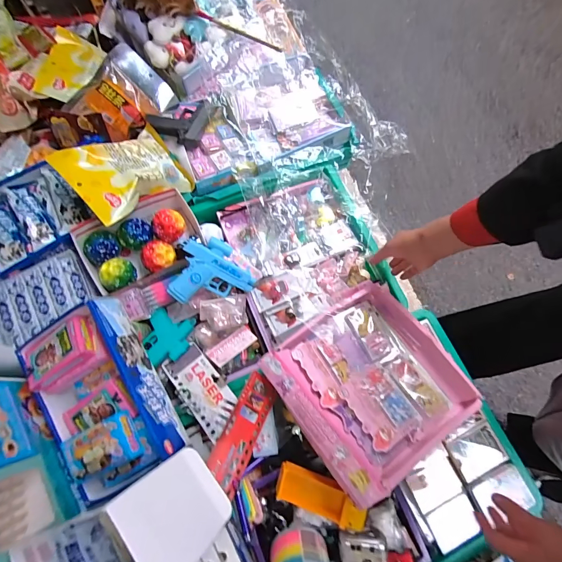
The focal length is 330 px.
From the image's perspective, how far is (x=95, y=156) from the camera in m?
0.584

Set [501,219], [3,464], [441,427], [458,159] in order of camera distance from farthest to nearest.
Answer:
[458,159] → [441,427] → [3,464] → [501,219]

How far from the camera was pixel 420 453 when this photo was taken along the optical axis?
0.508 meters

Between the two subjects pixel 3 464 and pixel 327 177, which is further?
pixel 327 177

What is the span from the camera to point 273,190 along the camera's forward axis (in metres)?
0.711

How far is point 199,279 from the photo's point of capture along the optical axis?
584mm

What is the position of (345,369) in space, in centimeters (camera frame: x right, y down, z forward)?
(11.0, 15.1, 56.2)

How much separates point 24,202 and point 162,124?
0.300 m

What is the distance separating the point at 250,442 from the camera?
52.9 centimetres

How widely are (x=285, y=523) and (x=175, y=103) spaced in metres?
0.850

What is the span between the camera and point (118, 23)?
766 millimetres

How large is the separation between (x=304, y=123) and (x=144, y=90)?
350 mm

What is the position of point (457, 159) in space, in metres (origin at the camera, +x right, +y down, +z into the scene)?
(0.606, -0.418, 1.129)

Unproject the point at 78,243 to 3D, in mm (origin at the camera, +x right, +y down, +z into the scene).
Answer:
(-360, -66, 584)

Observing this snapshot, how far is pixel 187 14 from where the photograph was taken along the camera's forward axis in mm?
725

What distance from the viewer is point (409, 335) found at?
0.608 meters

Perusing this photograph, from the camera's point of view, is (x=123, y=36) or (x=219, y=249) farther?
(x=123, y=36)

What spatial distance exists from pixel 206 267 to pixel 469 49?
1.418m

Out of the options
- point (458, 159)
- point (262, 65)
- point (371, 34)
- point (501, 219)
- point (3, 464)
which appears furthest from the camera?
point (371, 34)

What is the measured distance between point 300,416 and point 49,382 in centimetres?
38.6

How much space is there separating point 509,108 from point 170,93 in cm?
122.5

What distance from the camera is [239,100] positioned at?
2.452ft
